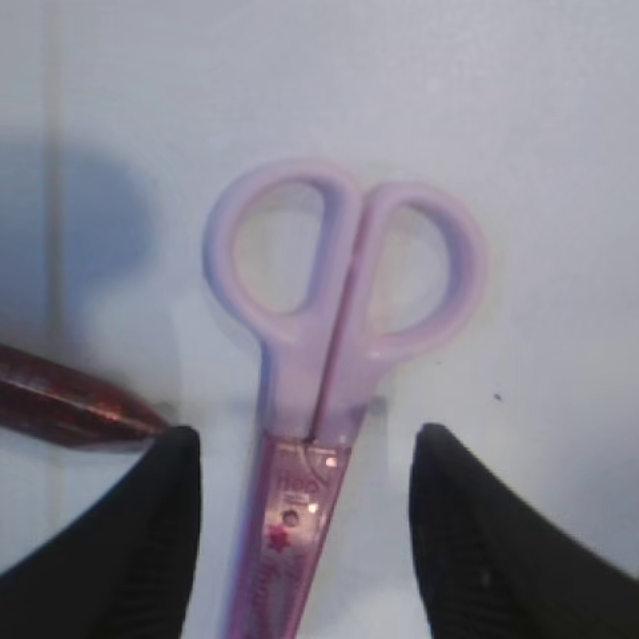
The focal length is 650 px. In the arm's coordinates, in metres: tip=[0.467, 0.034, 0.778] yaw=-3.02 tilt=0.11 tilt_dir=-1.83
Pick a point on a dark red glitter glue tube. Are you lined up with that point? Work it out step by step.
Dark red glitter glue tube: pixel (1, 386)
Spot straight below the gripper: (304, 444)
Error right in the image ≈ -0.054 m
Error up in the image ≈ 0.016 m
Image right, in the arm's axes = (cos(yaw), sin(yaw)) = (cos(-3.02), sin(-3.02)) = (-0.993, -0.121)
Image up, in the arm's axes = (-sin(yaw), cos(yaw)) = (0.121, -0.993)
Move = error right × image right + error up × image up = -0.054 × (-0.993, -0.121) + 0.016 × (0.121, -0.993) = (0.056, -0.009) m
Goal = tip + move = (0.467, 0.034) + (0.056, -0.009) = (0.523, 0.025) m
Distance to move = √(0.056² + (-0.009)²) = 0.057 m
Lined up (within 0.02 m)? 0.057 ≥ 0.02, so no
